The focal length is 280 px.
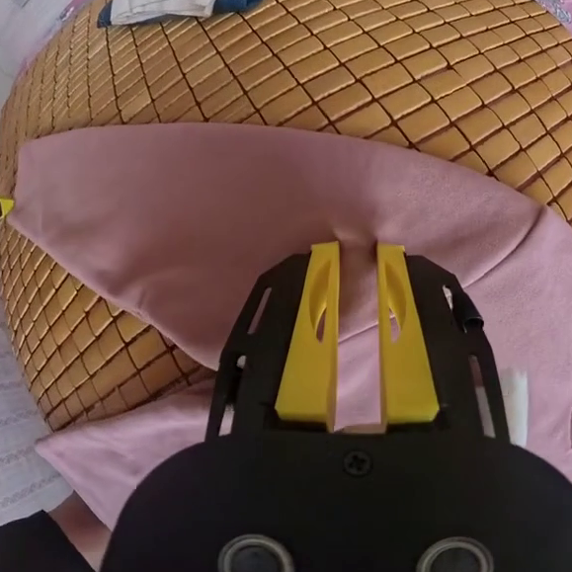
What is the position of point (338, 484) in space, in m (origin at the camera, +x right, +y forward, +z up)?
(0.008, 0.046, -0.038)

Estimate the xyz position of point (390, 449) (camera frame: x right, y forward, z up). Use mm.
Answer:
(19, 48, -34)

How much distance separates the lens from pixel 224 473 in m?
0.05

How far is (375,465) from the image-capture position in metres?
0.05

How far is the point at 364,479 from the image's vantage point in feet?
0.15

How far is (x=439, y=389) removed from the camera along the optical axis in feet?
0.20

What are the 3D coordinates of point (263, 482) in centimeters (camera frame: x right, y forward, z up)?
(-0.7, 4.9, -3.9)

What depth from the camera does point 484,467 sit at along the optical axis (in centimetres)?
3.9

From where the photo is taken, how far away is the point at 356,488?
44mm

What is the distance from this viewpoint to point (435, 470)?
0.139ft

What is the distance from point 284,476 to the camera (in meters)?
0.05

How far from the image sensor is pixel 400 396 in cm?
6.2
